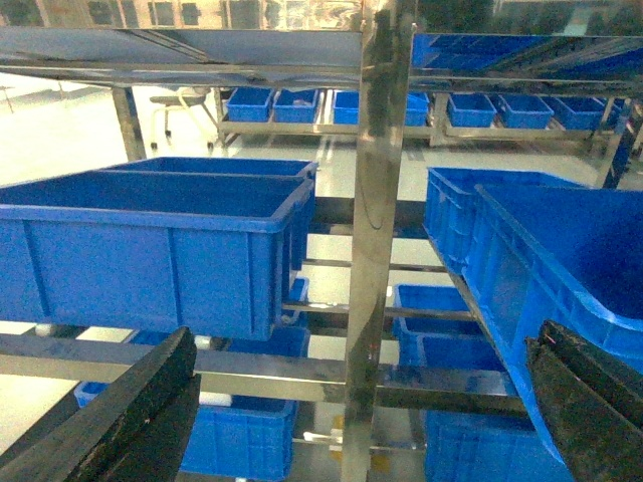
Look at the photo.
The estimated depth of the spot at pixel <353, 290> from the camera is 41 centimeters.
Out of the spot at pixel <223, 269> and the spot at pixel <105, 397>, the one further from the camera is the spot at pixel <223, 269>.
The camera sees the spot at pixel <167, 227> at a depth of 49 centimeters.
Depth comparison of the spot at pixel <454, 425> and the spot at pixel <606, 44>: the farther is the spot at pixel <454, 425>.
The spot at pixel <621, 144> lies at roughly 101 centimeters from the camera.
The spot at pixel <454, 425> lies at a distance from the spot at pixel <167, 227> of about 58 centimeters.
